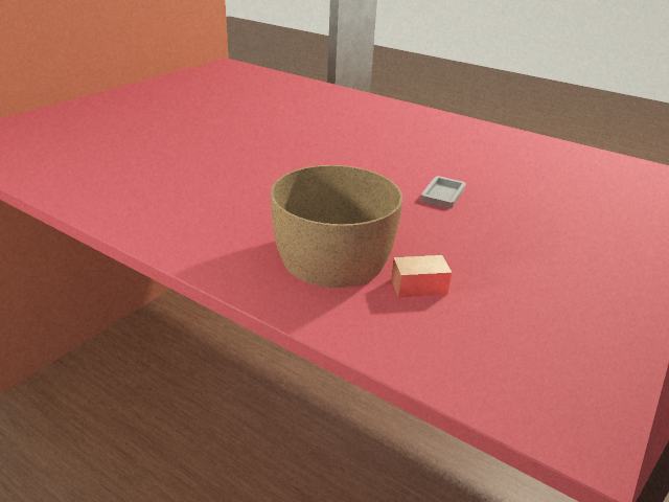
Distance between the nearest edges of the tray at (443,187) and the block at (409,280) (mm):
248 mm
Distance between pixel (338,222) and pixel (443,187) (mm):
300 mm
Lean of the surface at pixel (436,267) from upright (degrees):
90°
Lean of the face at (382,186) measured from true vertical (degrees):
1°
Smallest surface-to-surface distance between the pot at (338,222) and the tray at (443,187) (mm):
187 mm
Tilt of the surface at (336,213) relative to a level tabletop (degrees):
77°
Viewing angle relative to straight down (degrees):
57°
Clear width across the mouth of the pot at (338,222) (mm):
203 mm
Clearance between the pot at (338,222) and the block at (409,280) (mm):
11 mm
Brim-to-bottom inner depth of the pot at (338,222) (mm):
123 mm
